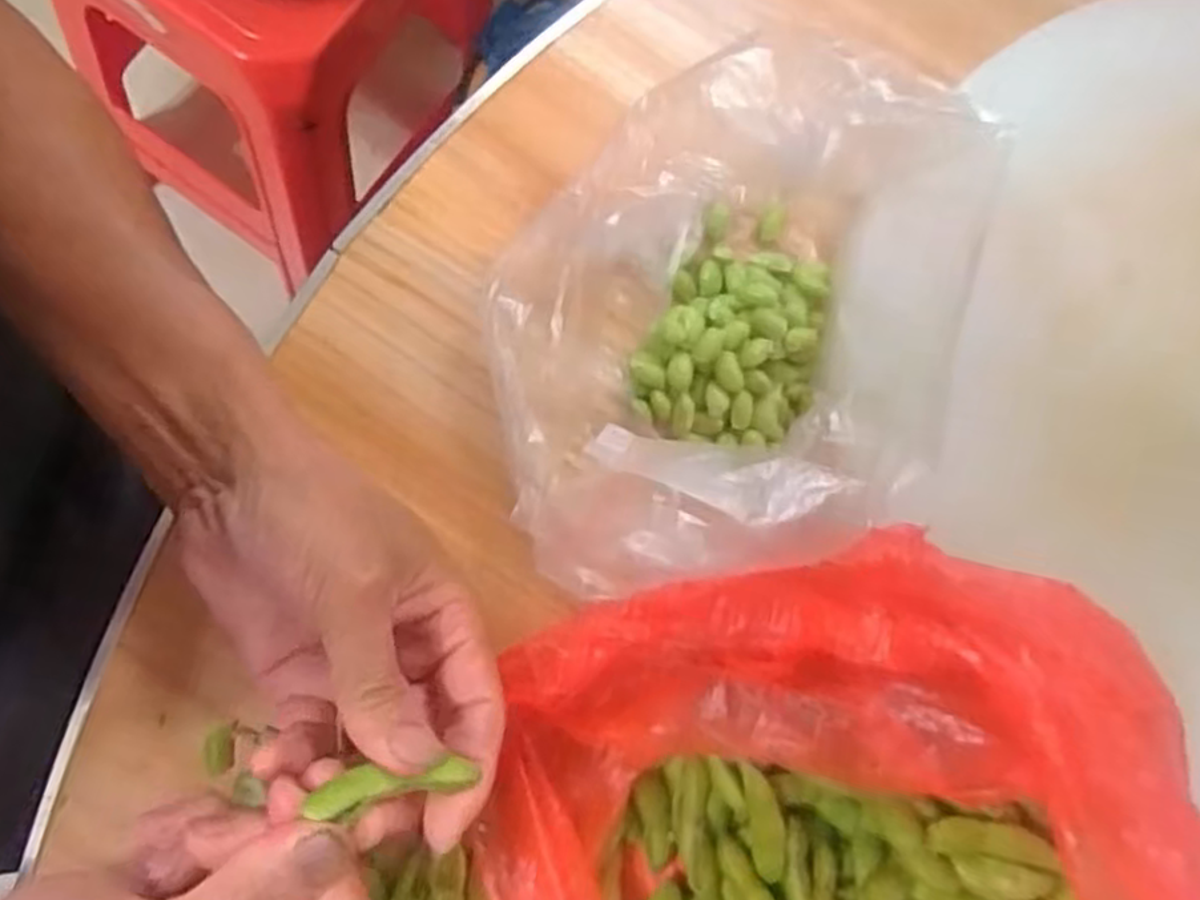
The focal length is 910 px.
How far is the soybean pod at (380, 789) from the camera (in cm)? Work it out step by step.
Edges: (301, 812), (475, 763)
Physical size ≈ 5.4 cm
Size in the image = √((475 - 301)² + (812 - 763)²) = 181 px
Depth = focal length × physical size / size in the image = 910 × 5.4 / 181 = 27.1 cm
